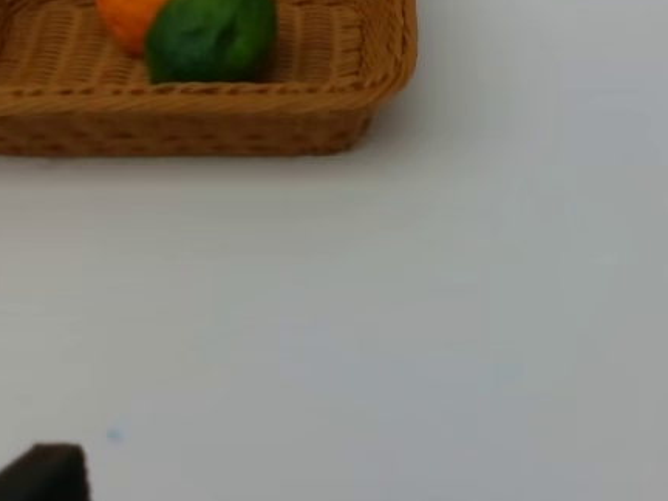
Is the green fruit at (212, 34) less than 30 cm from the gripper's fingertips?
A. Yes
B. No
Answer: B
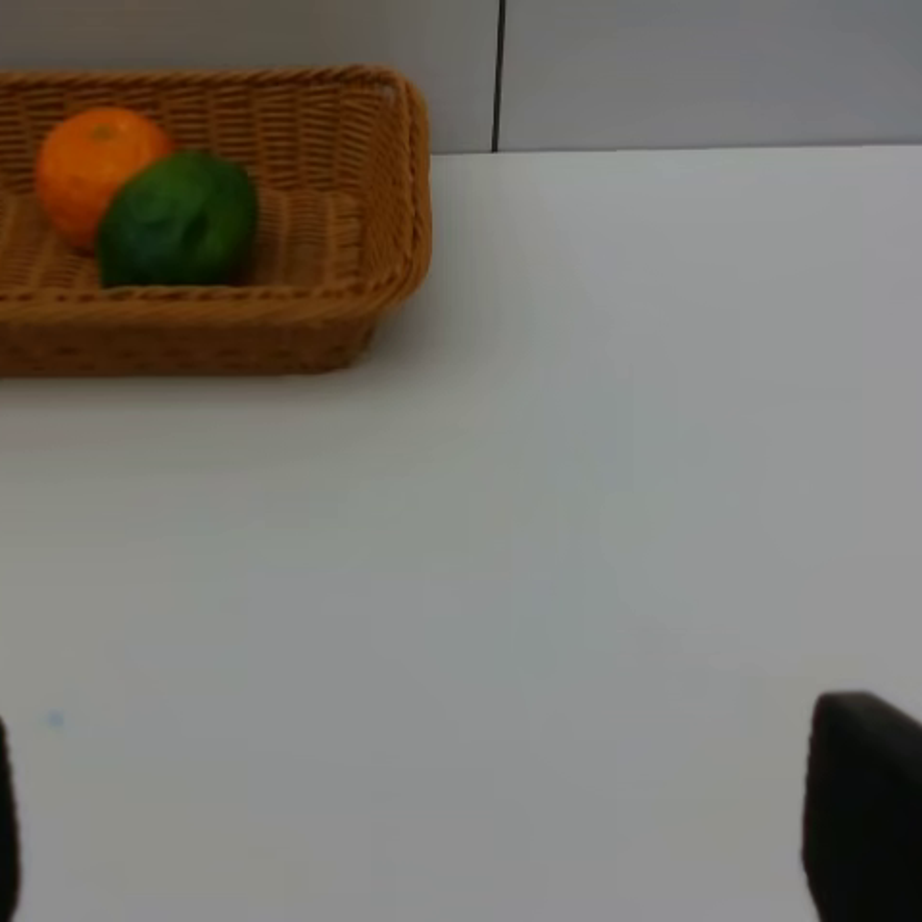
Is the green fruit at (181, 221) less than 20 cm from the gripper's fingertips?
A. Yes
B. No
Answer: B
